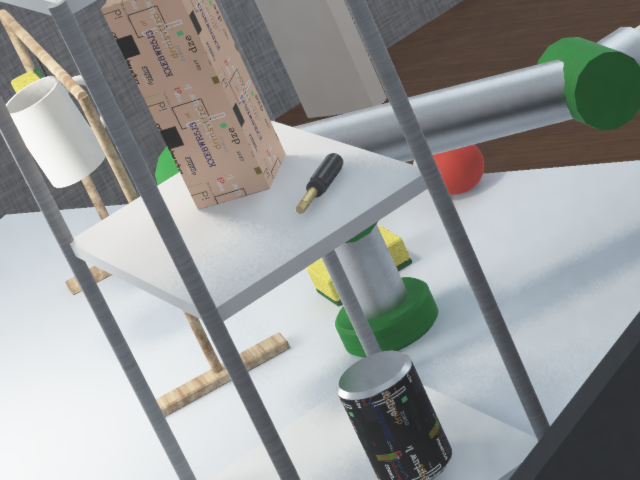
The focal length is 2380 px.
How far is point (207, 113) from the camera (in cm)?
211.7
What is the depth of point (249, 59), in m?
5.362
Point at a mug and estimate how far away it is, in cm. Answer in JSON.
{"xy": [56, 131], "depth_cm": 257.8}
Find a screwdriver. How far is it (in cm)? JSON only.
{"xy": [321, 180], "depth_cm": 207.5}
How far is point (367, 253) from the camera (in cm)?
243.7
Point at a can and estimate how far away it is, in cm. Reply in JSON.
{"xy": [394, 417], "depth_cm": 213.9}
